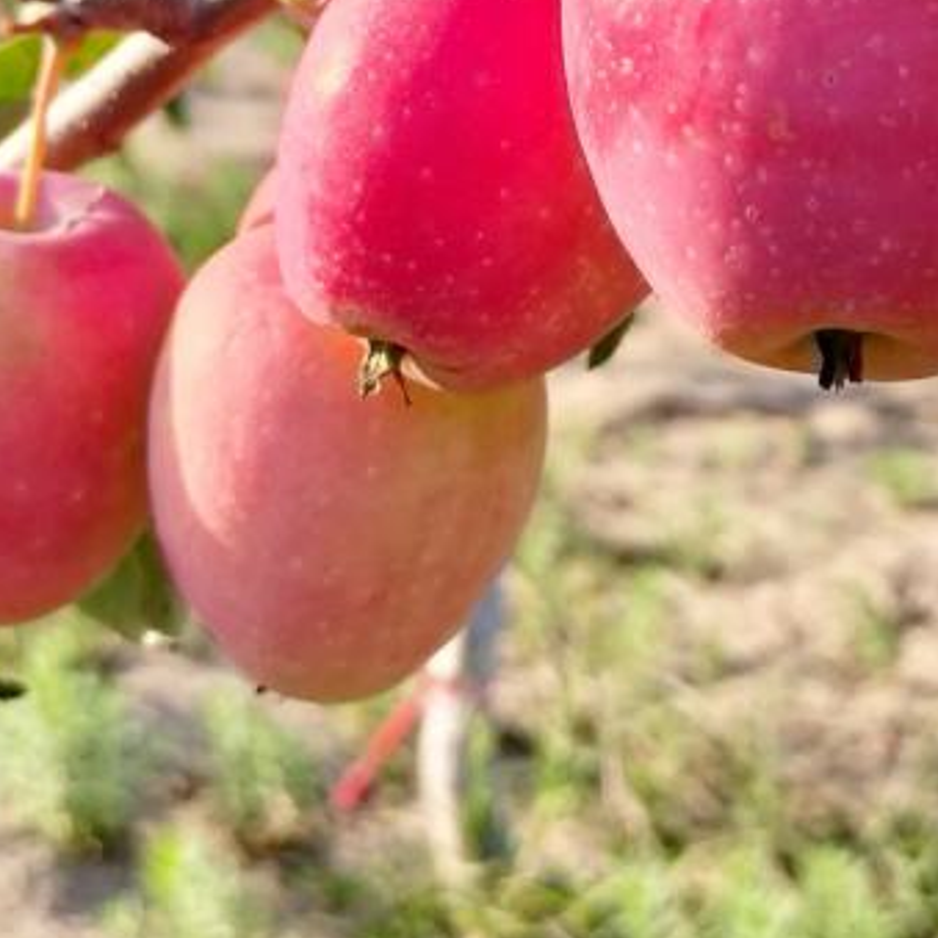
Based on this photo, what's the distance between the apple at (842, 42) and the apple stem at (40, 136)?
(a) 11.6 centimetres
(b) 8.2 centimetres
a
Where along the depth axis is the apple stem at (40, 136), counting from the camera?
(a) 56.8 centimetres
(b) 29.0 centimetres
b
